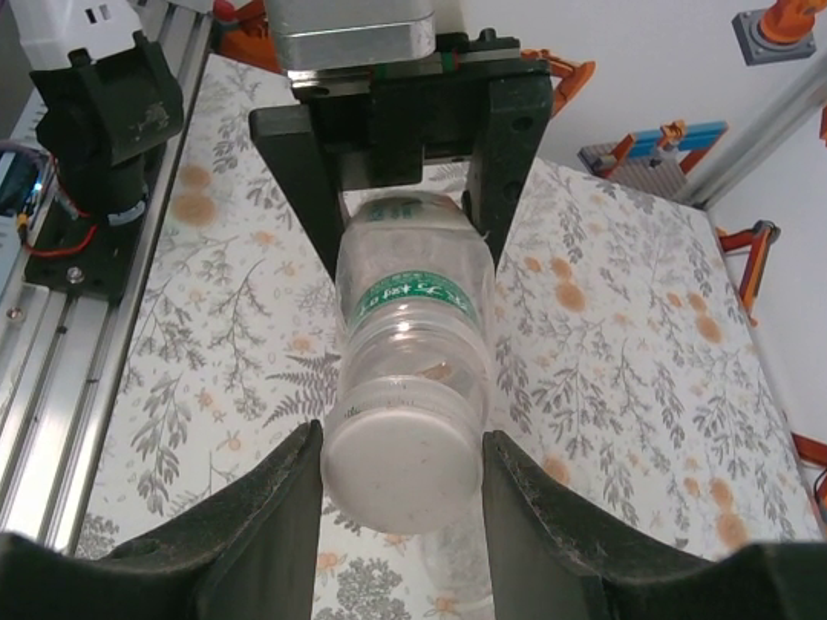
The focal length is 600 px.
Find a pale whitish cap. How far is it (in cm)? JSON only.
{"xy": [400, 458], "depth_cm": 13.8}
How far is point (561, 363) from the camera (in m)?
0.622
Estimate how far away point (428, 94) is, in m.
0.208
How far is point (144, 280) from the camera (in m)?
0.502
